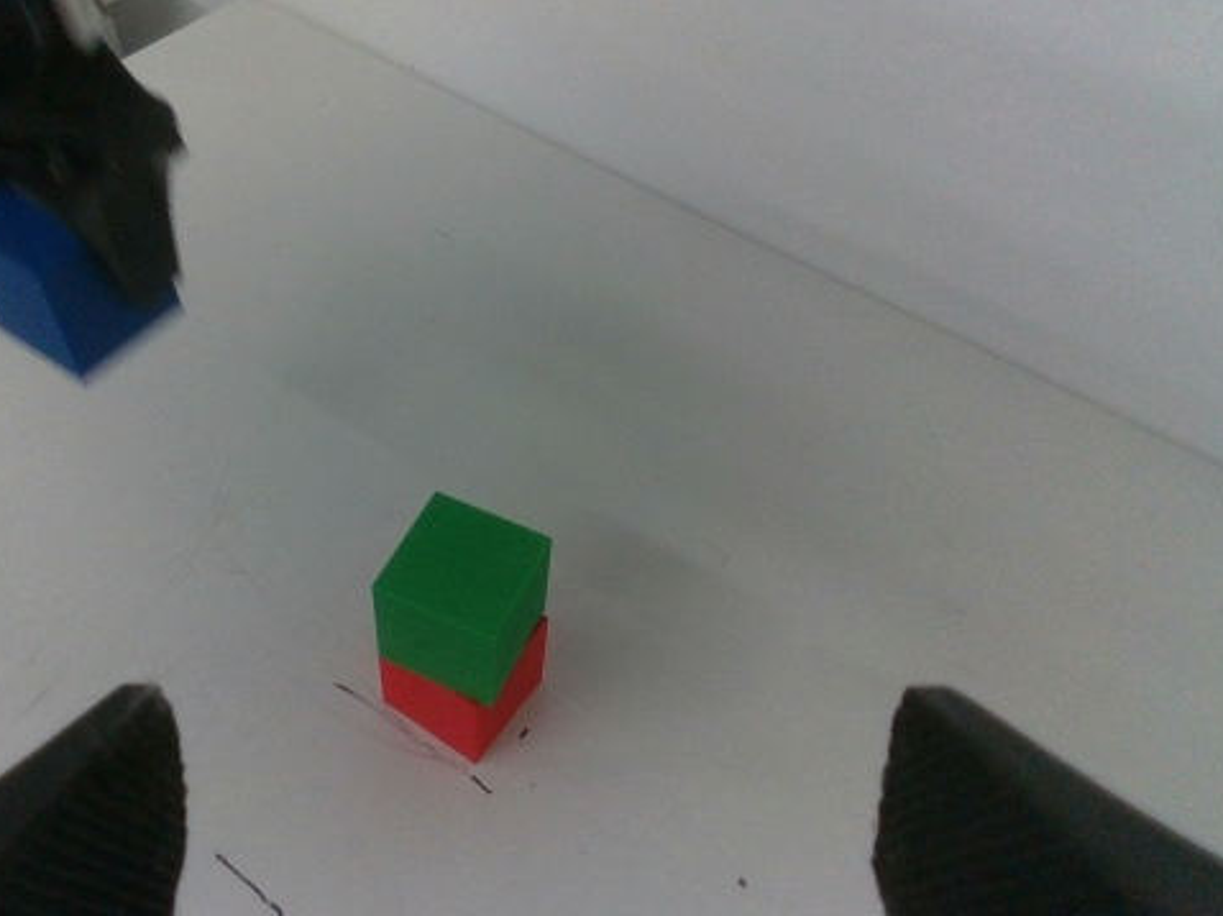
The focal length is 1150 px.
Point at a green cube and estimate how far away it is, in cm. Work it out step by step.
Pixel: (461, 582)
Endpoints: (424, 674), (495, 518)
Span in pixels = sqrt((495 - 424)^2 + (674 - 518)^2) = 171 px
Real span ≈ 6.7 cm
Distance from the camera = focal length * real span / span in pixels = 1150 * 6.7 / 171 = 45.1 cm
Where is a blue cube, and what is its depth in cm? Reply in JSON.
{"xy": [57, 305], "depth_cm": 38.1}
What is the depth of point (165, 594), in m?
0.529
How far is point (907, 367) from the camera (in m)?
0.633
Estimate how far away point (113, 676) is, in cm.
50.1
